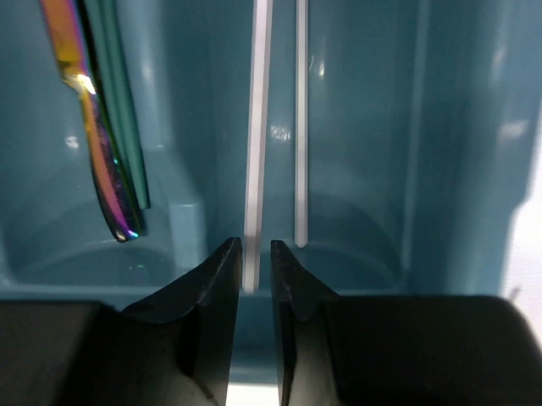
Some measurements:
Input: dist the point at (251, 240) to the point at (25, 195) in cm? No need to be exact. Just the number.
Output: 15
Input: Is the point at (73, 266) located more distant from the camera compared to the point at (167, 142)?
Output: yes
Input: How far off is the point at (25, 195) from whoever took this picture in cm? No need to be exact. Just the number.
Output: 20
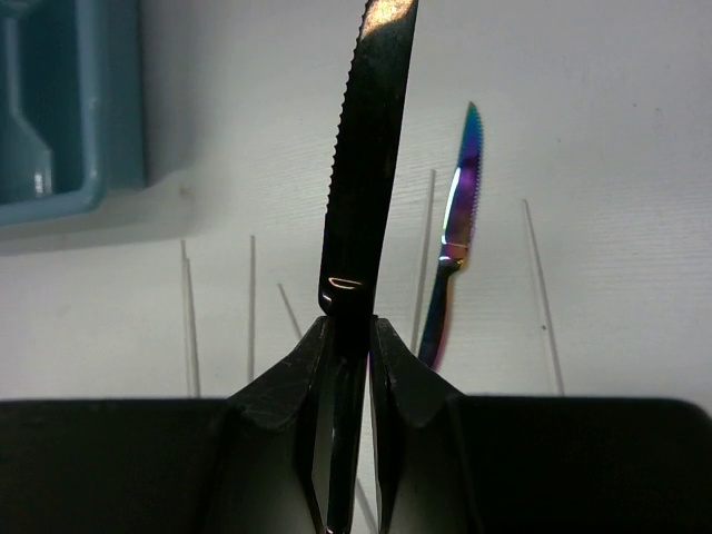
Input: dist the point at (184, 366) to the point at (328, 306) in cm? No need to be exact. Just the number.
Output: 34
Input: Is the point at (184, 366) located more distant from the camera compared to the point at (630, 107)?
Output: yes
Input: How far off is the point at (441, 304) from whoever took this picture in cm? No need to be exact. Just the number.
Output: 32
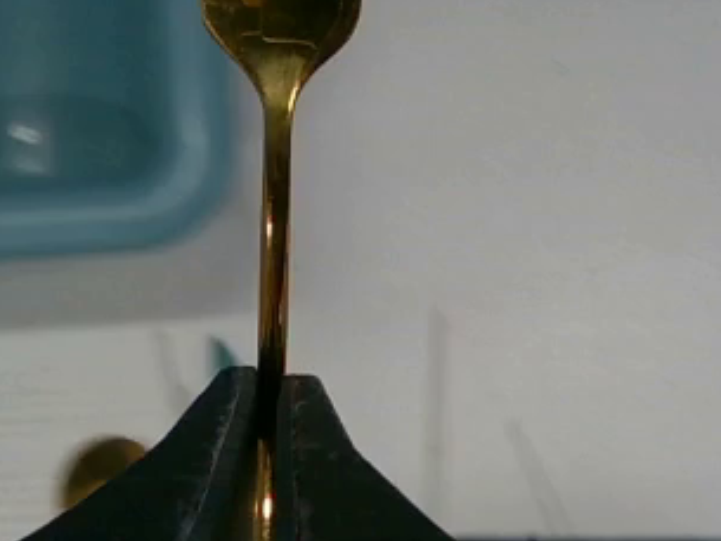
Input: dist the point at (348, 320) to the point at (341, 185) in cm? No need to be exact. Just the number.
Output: 5
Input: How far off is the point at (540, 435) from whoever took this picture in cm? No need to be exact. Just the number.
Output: 35
